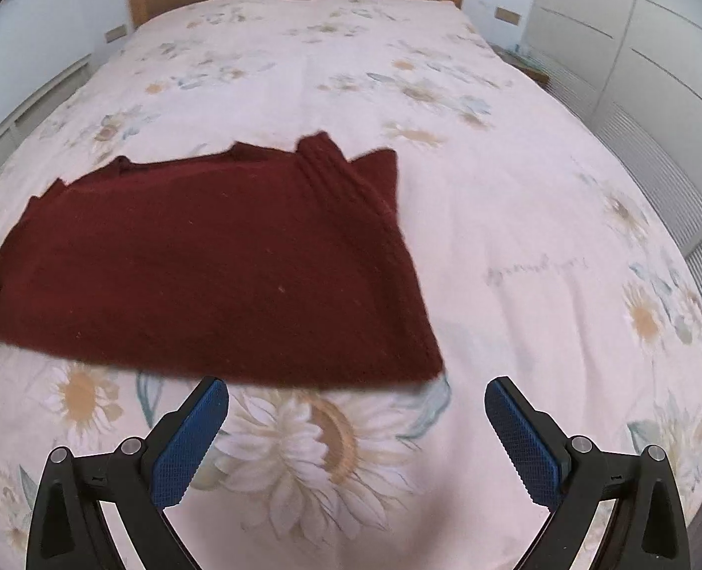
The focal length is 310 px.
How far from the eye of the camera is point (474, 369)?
0.617 ft

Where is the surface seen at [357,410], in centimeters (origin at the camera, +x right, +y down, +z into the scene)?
(0.4, 7.6, 17.5)

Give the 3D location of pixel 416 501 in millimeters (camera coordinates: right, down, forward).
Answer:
(37, 126, 144)

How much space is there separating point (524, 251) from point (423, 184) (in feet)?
0.383

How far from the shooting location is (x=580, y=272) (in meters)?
0.240

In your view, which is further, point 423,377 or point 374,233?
point 374,233

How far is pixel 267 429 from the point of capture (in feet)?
0.542

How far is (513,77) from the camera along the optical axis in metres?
0.601

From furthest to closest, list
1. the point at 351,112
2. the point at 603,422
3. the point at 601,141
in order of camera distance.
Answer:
the point at 601,141 → the point at 351,112 → the point at 603,422

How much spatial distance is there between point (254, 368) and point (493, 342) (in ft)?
0.532

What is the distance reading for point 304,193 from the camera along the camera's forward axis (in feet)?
0.786

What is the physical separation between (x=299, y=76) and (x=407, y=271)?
46.0 centimetres

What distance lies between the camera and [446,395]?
179 mm

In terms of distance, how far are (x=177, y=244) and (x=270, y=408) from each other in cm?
14.5

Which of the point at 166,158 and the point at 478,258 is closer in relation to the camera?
the point at 478,258

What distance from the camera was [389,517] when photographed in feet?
0.455

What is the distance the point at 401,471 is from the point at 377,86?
0.516 m

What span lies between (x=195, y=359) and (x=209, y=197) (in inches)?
5.39

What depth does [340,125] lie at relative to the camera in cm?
34.2

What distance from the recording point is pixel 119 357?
169 millimetres

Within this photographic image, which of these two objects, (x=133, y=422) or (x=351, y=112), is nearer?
(x=133, y=422)

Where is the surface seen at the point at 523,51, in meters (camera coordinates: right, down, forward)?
(1.027, -1.423, 1.221)

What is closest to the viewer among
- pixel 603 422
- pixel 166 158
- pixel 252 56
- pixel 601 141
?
pixel 603 422
